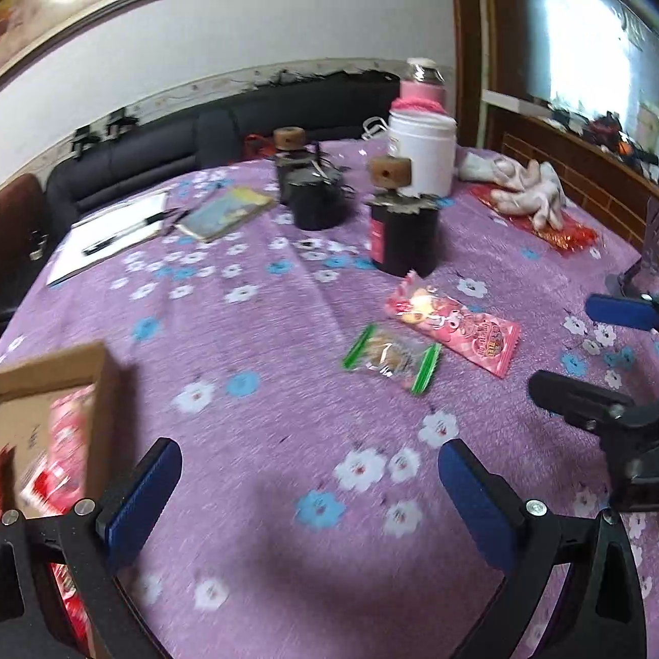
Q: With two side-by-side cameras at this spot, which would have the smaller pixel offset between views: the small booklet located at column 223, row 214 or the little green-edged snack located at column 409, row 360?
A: The small booklet
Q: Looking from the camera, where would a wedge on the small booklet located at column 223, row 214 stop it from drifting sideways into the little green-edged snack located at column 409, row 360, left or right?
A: Right
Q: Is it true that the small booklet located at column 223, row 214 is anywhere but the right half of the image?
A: Yes
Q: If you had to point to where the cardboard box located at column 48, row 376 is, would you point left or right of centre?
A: Left
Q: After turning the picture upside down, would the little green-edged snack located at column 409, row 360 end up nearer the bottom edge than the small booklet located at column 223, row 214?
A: No
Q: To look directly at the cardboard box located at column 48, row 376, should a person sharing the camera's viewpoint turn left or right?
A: Left
